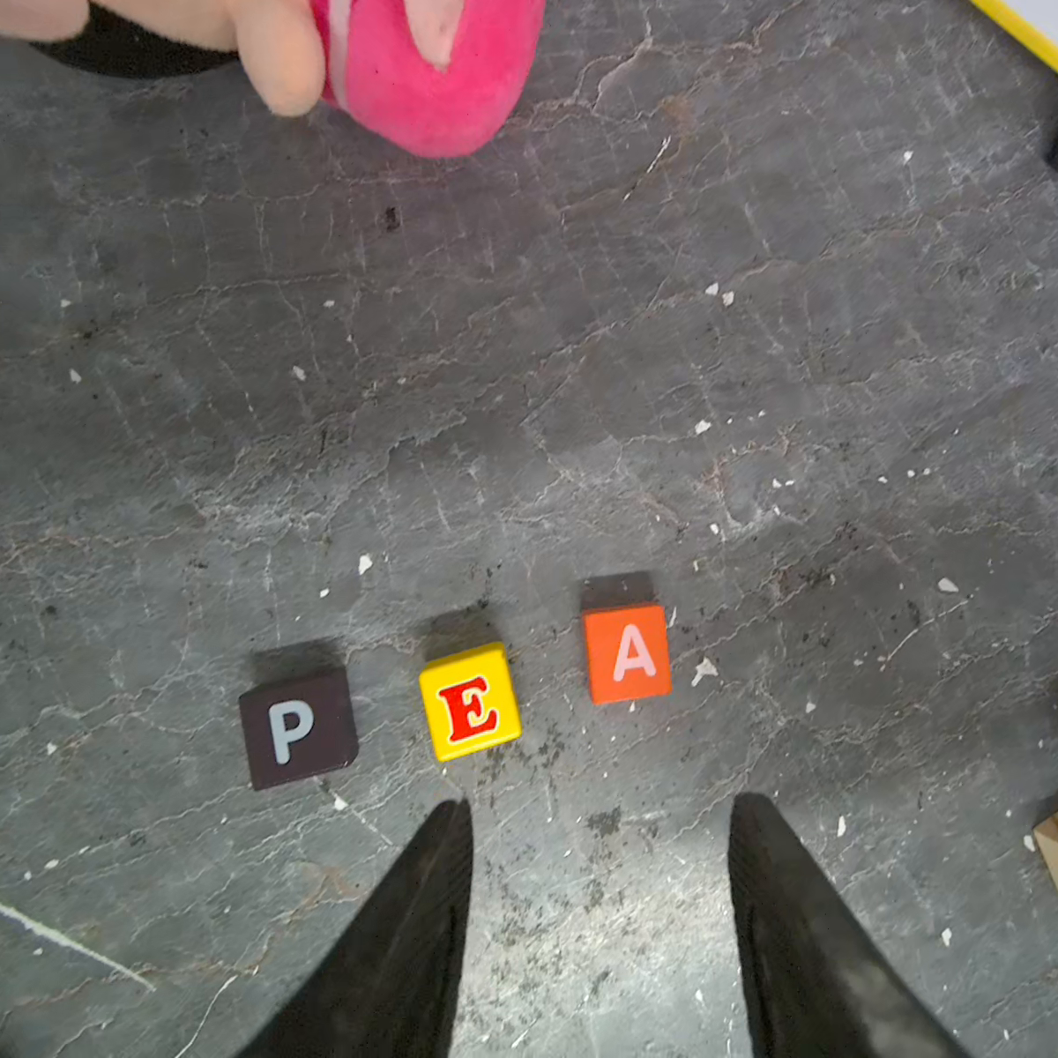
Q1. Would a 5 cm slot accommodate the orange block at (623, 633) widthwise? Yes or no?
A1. yes

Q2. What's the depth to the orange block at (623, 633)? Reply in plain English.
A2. The orange block at (623, 633) is at a depth of 21.2 cm.

